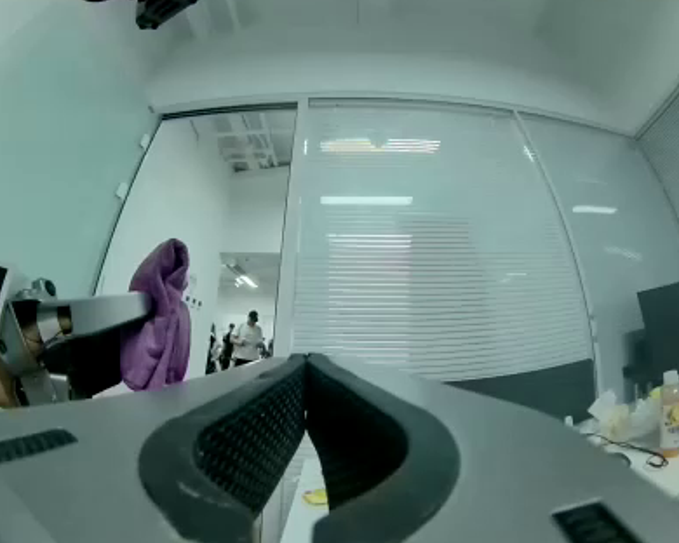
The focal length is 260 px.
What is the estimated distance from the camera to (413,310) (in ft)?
3.096

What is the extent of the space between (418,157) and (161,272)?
1245mm

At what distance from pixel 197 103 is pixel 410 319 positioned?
5.415 feet

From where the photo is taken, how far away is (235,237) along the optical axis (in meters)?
2.817

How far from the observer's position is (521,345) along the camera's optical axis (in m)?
0.908

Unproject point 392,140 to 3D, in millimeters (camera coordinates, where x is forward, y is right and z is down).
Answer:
(1213, 282, -650)

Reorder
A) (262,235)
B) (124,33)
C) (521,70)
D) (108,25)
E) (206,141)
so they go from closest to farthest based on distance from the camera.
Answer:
(108,25), (124,33), (521,70), (206,141), (262,235)

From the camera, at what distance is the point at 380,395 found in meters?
0.081

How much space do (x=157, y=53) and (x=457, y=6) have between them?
2.649 metres

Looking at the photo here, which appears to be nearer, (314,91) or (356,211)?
(356,211)

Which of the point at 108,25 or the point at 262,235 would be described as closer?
the point at 108,25

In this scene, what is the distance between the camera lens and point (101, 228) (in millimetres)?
935

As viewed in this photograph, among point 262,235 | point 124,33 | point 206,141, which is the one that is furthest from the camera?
point 262,235

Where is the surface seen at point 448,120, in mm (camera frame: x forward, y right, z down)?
(1286, 635, -815)

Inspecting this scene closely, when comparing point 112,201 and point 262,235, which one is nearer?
point 112,201

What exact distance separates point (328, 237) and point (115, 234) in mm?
1069

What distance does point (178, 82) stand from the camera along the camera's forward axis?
1330 millimetres

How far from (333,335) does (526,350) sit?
724 mm

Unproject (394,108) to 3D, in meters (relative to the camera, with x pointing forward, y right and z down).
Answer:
(1.301, 0.334, -0.901)

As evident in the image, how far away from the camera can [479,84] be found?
4.534 feet

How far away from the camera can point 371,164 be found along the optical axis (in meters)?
1.149

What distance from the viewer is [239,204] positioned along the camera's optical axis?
2.943 meters

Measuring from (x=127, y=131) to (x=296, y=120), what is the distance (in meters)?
0.934
